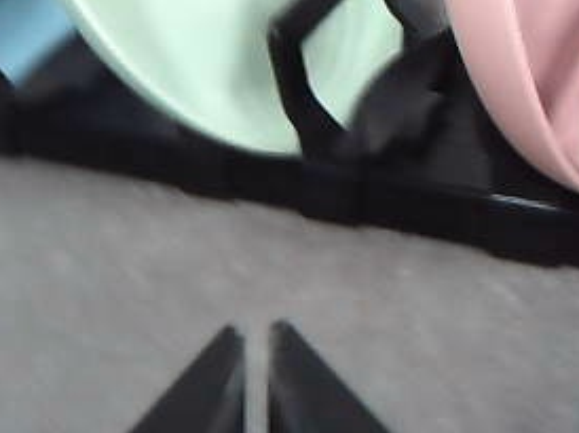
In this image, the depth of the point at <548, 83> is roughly 32.7 centimetres.
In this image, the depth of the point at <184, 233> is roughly 36.9 centimetres.
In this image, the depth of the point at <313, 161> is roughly 34.8 centimetres.
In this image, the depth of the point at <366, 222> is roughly 35.4 centimetres.
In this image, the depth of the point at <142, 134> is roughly 38.6 centimetres.
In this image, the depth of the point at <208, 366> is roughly 11.3 centimetres.
